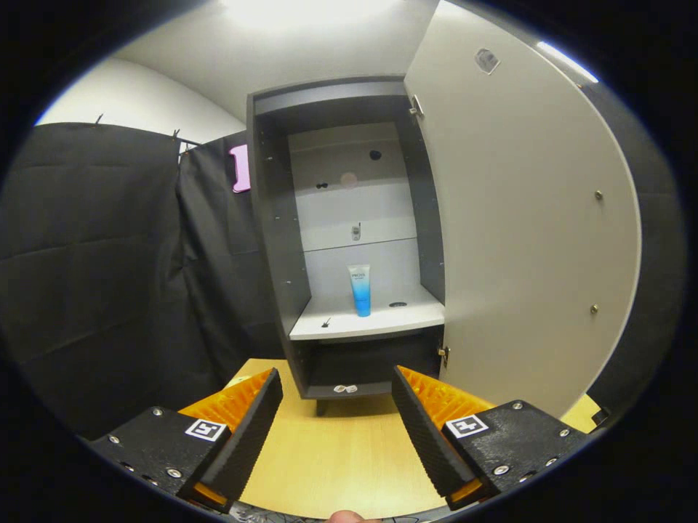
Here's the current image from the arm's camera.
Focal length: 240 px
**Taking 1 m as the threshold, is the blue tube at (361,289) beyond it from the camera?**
No

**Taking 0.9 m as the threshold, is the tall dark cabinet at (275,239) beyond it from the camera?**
No

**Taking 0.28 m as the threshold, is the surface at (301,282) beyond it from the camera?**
Yes

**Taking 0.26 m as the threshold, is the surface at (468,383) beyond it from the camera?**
Yes

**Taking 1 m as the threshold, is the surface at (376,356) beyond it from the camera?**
No

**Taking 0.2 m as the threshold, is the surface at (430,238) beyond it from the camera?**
Yes

